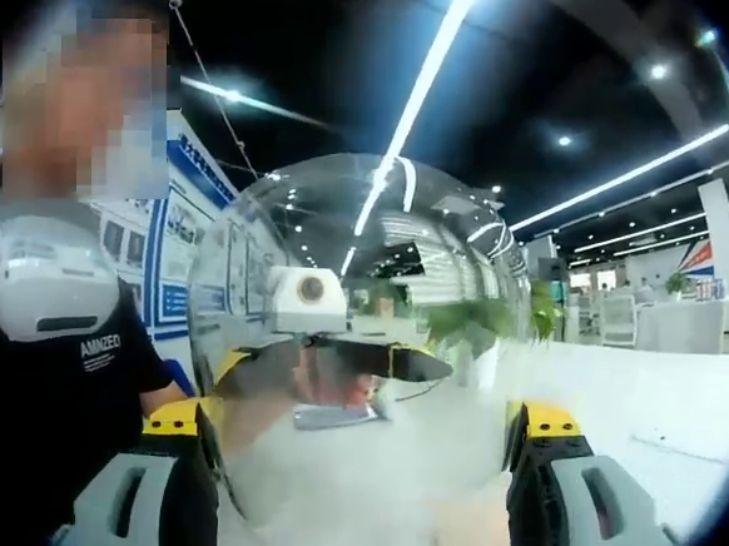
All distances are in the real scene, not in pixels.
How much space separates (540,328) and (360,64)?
2.279m

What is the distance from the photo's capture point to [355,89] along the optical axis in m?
2.025

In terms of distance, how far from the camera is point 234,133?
248.5cm

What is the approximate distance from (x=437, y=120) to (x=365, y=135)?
82.6 cm

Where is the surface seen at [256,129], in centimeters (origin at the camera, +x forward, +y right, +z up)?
(249.6, -121.4, 162.1)

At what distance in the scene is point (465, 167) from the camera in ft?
10.418

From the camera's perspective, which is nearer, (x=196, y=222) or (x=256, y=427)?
(x=256, y=427)

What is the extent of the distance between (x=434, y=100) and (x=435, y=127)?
407 mm

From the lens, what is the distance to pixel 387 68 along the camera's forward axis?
1752 mm

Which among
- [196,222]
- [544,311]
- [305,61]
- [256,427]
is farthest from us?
[196,222]

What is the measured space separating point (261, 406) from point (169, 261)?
221.5cm

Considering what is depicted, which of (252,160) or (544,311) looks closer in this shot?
(544,311)

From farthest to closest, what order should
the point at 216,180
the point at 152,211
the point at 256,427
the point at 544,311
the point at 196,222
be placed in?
the point at 216,180 → the point at 196,222 → the point at 152,211 → the point at 544,311 → the point at 256,427

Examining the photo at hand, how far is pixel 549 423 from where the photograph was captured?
2.49 inches

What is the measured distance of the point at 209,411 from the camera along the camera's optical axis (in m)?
0.072

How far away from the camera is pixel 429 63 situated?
4.609 ft

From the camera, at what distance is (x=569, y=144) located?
221.7 cm

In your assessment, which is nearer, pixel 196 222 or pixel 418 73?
pixel 418 73

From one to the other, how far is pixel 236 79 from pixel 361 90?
1.186 meters

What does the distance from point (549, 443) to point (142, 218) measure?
2.023 meters

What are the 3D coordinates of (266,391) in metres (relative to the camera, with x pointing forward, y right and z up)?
(0.071, -0.030, -0.036)

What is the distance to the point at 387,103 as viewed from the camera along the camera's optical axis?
2188 mm

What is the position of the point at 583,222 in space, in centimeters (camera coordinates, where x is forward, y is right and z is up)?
(360.6, 404.1, 94.6)
